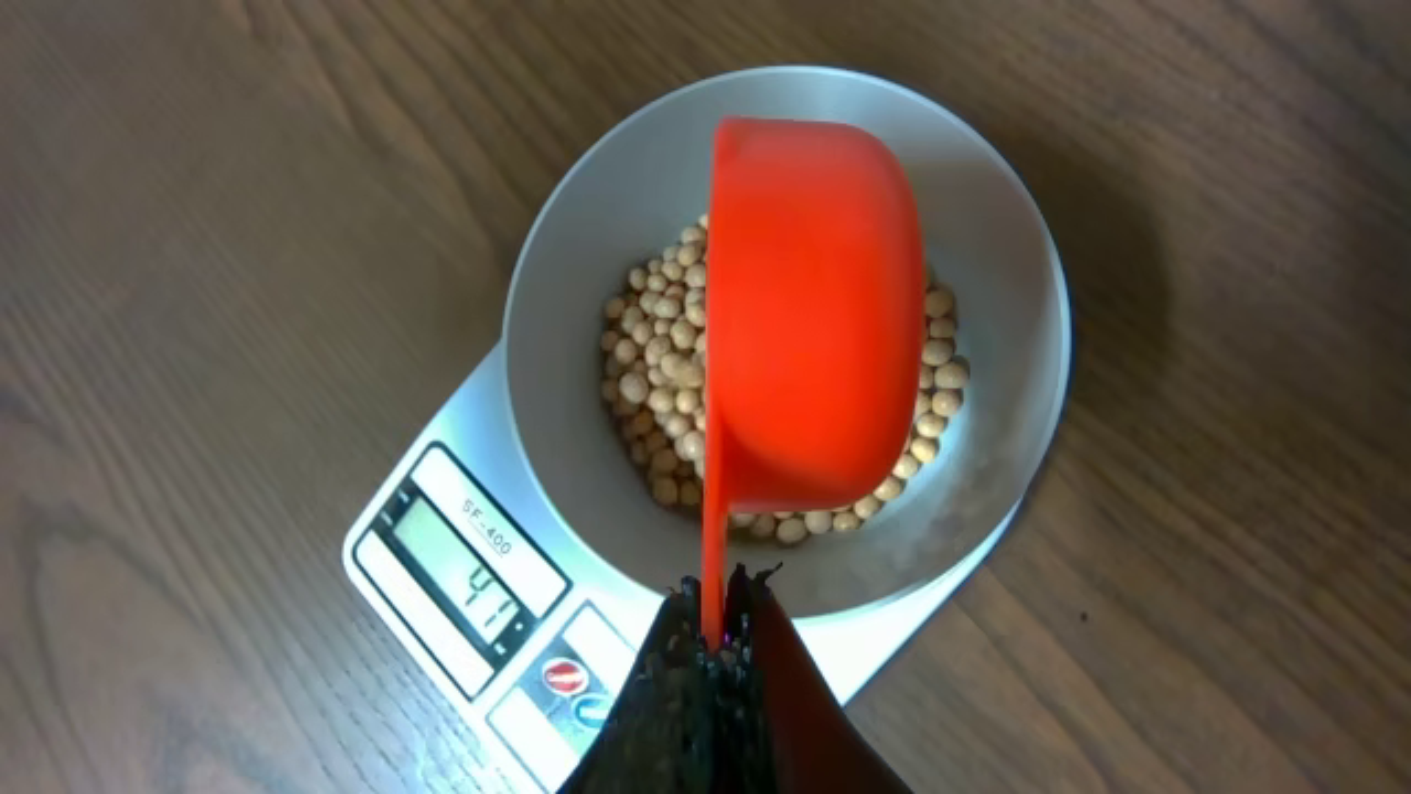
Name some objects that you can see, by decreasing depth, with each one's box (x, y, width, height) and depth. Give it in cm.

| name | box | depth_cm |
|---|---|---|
| white digital kitchen scale | [344, 344, 668, 448] | 22.3 |
| chickpea | [617, 373, 31, 33] | 18.5 |
| chickpea | [776, 518, 33, 27] | 18.2 |
| chickpea | [924, 287, 31, 31] | 18.1 |
| chickpea | [922, 340, 33, 26] | 18.0 |
| chickpea | [930, 390, 31, 27] | 17.8 |
| white bowl | [503, 66, 568, 552] | 17.7 |

